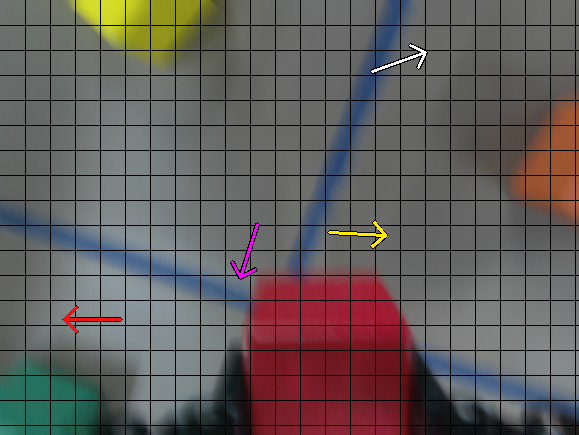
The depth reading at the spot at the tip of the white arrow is 21.2 centimeters.
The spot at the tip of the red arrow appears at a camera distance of 25.4 centimeters.
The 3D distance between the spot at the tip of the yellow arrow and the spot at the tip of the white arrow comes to 9.7 centimeters.
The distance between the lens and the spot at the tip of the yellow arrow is 23.2 centimeters.
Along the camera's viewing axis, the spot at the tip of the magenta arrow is 24.2 centimeters out.
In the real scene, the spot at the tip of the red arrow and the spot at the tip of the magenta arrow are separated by 11.2 centimeters, point to point.
